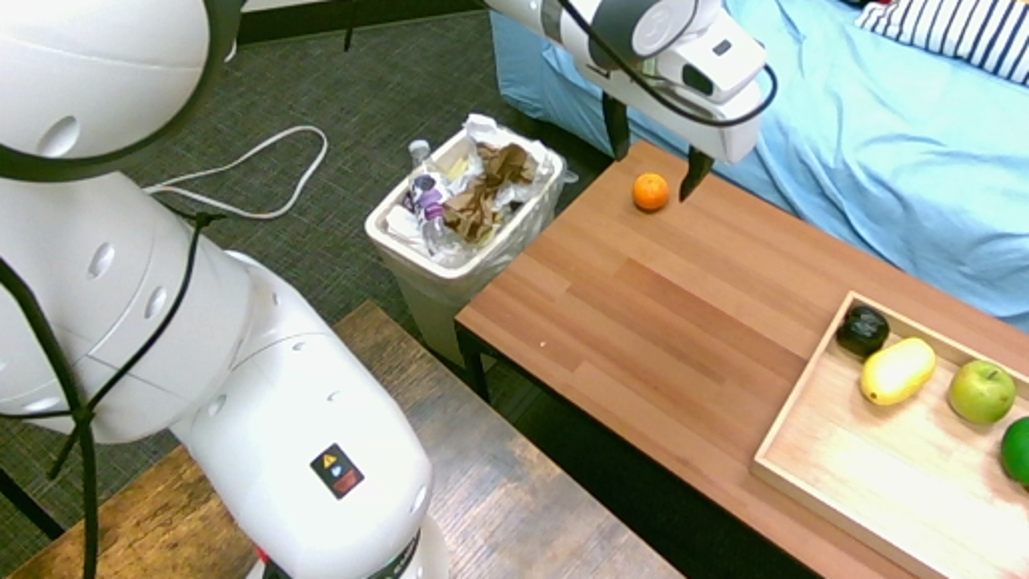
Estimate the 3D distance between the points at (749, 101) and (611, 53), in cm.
16.8
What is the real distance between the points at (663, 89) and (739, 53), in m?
0.09
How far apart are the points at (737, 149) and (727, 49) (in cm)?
9.3
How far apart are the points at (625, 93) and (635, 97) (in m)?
0.01
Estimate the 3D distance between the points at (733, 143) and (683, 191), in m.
0.12
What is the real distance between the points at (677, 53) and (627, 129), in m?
0.18
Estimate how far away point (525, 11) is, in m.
0.62
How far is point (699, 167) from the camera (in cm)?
78.7
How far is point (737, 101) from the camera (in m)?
0.69
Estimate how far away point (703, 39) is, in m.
0.68
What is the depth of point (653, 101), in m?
0.76
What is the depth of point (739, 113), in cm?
69.1
